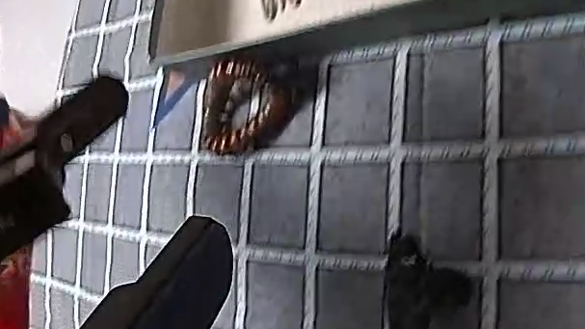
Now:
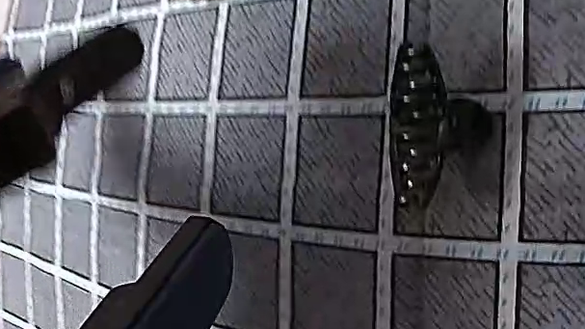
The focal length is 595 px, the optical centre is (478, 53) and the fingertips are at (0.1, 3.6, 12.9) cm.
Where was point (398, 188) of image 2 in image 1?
out of view
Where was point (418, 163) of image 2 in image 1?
[412, 315]
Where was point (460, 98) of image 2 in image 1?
[445, 266]
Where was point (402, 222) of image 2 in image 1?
out of view
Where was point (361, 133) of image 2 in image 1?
[367, 286]
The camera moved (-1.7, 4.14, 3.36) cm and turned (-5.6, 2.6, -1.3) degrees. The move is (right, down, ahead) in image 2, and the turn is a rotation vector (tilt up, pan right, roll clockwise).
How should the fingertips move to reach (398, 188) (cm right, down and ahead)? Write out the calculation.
Same point in image 1: out of view, so can't triangulate
Estimated depth ≈ 15.4 cm
Right of the camera = (x - centre x) * depth / focal length = (398 - 478) * 15.4 / 595 = -2.1 cm
Down from the camera = (y - centre y) * depth / focal length = (188 - 53) * 15.4 / 595 = 3.5 cm
Offset = (right, down, depth) - fingertips = (-2.1, 3.5, 15.4) - (0.1, 3.6, 12.9) = (-2.2, -0.1, 2.5) cm
If I closed now, would that point be between the fingertips? no
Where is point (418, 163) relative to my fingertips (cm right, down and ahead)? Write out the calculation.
Same point in image 1: (412, 315)
Lens distortion: too large to triangulate
Estimated depth ≈ 15.3 cm
Right of the camera = (x - centre x) * depth / focal length = (418 - 478) * 15.3 / 595 = -1.5 cm
Down from the camera = (y - centre y) * depth / focal length = (163 - 53) * 15.3 / 595 = 2.8 cm
Offset = (right, down, depth) - fingertips = (-1.5, 2.8, 15.3) - (0.1, 3.6, 12.9) = (-1.6, -0.8, 2.4) cm
If I closed now, would that point be between the fingertips? no
